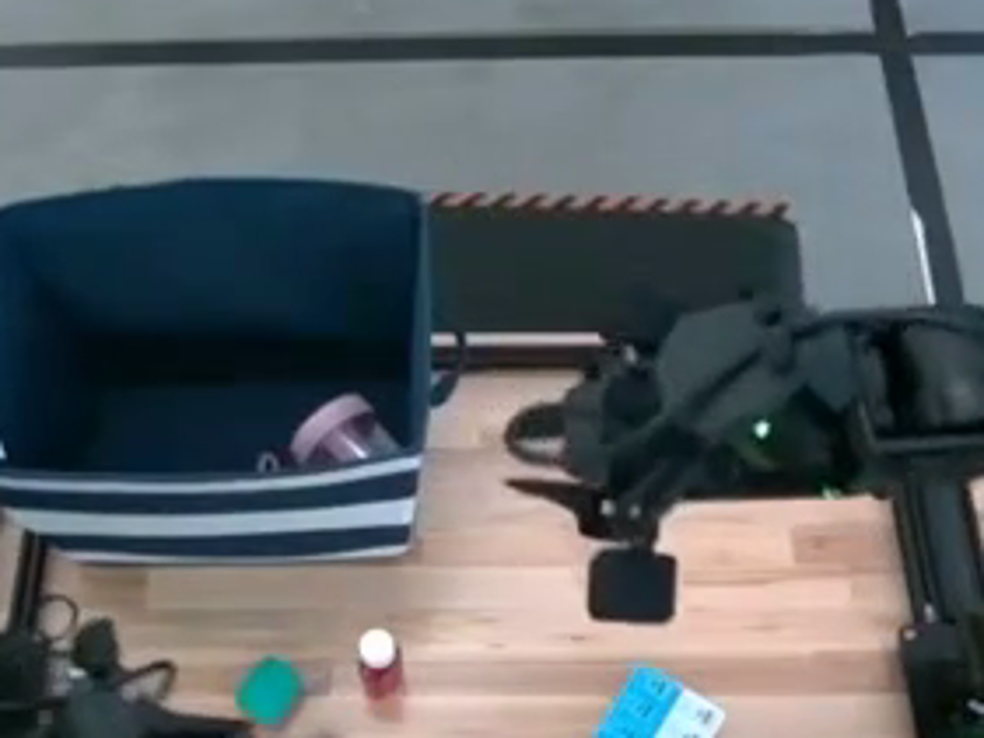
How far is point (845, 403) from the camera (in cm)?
50.4
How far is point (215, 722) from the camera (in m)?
0.74
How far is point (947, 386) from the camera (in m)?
0.50
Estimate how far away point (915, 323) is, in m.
0.51
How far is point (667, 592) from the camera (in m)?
0.61
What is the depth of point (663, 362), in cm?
63.6
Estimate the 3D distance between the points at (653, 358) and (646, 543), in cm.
10.3
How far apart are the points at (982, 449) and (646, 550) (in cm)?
17.2
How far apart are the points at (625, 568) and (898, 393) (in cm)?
15.9
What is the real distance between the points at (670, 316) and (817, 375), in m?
0.15
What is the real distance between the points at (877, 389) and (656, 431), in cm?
10.6
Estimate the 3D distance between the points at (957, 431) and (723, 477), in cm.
11.2
